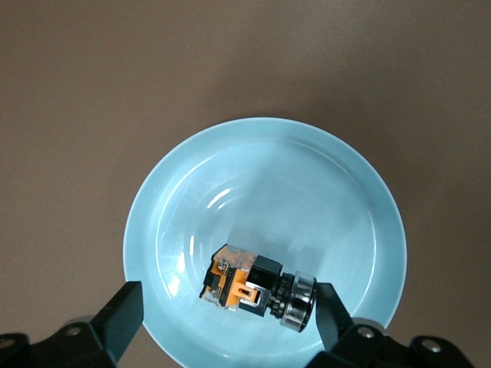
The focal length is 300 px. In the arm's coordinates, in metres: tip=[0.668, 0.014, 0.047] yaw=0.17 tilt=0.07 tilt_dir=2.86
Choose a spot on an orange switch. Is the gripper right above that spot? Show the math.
Orange switch: pixel (254, 287)
Going straight down, the gripper lands at: (232, 288)
Error right in the picture ≈ 0.013 m
Error up in the picture ≈ 0.001 m
Picture right, in the arm's axes = (cos(yaw), sin(yaw)) = (cos(0.17), sin(0.17)) = (0.986, 0.169)
Picture up, in the arm's axes = (-sin(yaw), cos(yaw)) = (-0.169, 0.986)
Move = error right · picture right + error up · picture up = 0.013 · (0.986, 0.169) + 0.001 · (-0.169, 0.986) = (0.013, 0.003) m
Goal = tip + move = (0.668, 0.014) + (0.013, 0.003) = (0.681, 0.017) m
Length of the move = √(0.013² + 0.003²) = 0.013 m
Lined up (within 0.02 m)? 0.013 < 0.02, so yes
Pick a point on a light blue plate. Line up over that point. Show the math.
Light blue plate: pixel (265, 126)
Going straight down, the gripper lands at: (232, 288)
Error right in the picture ≈ 0.022 m
Error up in the picture ≈ 0.099 m
Picture right, in the arm's axes = (cos(yaw), sin(yaw)) = (cos(0.17), sin(0.17)) = (0.986, 0.169)
Picture up, in the arm's axes = (-sin(yaw), cos(yaw)) = (-0.169, 0.986)
Move = error right · picture right + error up · picture up = 0.022 · (0.986, 0.169) + 0.099 · (-0.169, 0.986) = (0.005, 0.101) m
Goal = tip + move = (0.668, 0.014) + (0.005, 0.101) = (0.673, 0.115) m
Length of the move = √(0.005² + 0.101²) = 0.101 m
Lined up before moving (within 0.02 m)? 0.101 ≥ 0.02, so no
